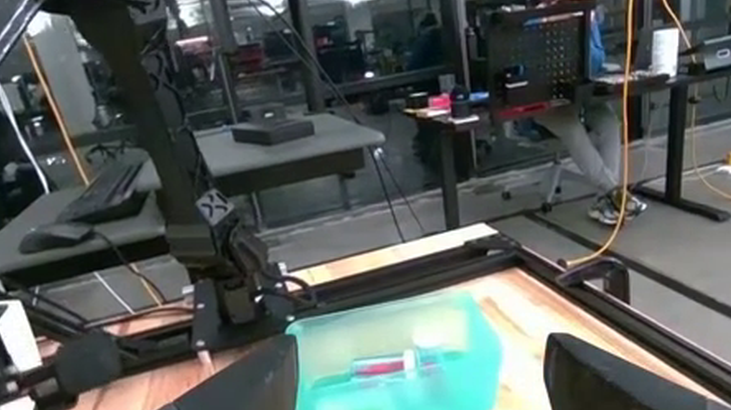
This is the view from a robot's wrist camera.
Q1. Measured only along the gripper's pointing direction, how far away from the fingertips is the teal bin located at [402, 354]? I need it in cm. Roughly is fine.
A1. approximately 35 centimeters

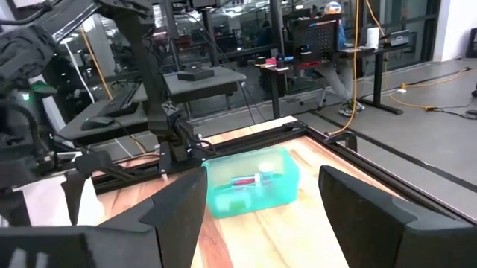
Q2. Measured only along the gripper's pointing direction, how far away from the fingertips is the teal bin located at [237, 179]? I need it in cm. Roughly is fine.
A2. approximately 34 centimeters

